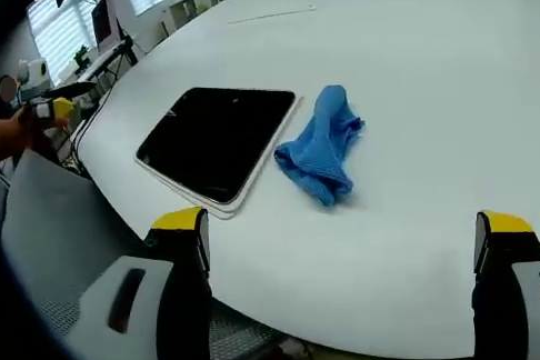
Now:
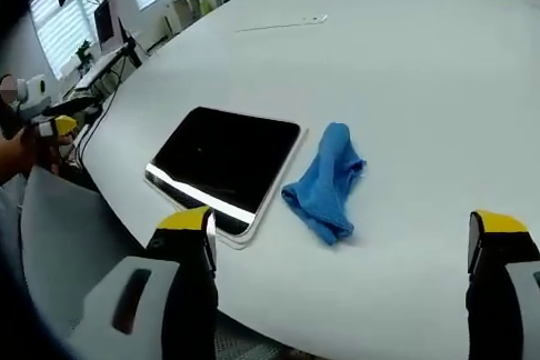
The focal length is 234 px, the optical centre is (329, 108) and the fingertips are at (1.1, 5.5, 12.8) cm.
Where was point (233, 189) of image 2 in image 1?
[225, 157]
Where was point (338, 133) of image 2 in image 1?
[334, 94]
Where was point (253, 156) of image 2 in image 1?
[247, 124]
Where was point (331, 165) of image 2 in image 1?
[327, 122]
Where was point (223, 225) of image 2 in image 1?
[212, 193]
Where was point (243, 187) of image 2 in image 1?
[235, 154]
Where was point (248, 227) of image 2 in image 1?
[238, 192]
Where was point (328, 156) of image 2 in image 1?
[323, 113]
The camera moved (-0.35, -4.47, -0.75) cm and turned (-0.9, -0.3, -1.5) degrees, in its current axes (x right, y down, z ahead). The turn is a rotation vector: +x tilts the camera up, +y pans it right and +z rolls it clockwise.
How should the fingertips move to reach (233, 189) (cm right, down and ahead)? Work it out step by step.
Same point in image 1: (225, 157)
Lens distortion: too large to triangulate
Estimated depth: about 23.2 cm
Right of the camera: about -10.6 cm
Down from the camera: about 8.9 cm
Offset = (right, down, depth) - fingertips = (-10.6, 8.9, 23.2) - (1.1, 5.5, 12.8) = (-11.7, 3.4, 10.4) cm
Would the fingertips close on that exact spot? no
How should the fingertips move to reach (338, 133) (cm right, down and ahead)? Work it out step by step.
Same point in image 1: (334, 94)
Lens distortion: small
Without the rotation = (334, 94) rotated by (0.9, 0.3, 1.5) degrees = (336, 90)
Parallax in y = 90 - 133 = -43 px
Pixels from centre = 90 - 108 = -18 px
Depth = (focal length * move down - pixels from centre * move ahead) / parallax = (234 * (-4.47) - (-18) * (-0.75)) / (-43) = (-1045.98 - 13.5) / (-43) = -1059.48 / (-43) = 24.6 cm
Right of the camera = (x - centre x) * depth / focal length = (338 - 329) * 24.6 / 234 = 0.9 cm
Down from the camera = (y - centre y) * depth / focal length = (133 - 108) * 24.6 / 234 = 2.6 cm
Offset = (right, down, depth) - fingertips = (0.9, 2.6, 24.6) - (1.1, 5.5, 12.8) = (-0.2, -2.9, 11.8) cm
Would the fingertips close on that exact spot? no
